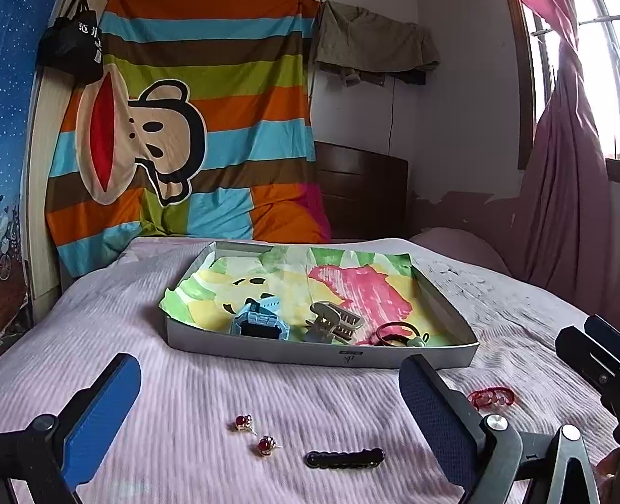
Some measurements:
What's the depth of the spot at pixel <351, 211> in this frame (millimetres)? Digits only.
1774

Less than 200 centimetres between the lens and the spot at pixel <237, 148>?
Yes

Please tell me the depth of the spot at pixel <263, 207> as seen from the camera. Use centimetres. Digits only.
135.4

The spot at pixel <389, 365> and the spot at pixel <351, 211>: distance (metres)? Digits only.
1.530

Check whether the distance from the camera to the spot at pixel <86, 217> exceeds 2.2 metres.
No

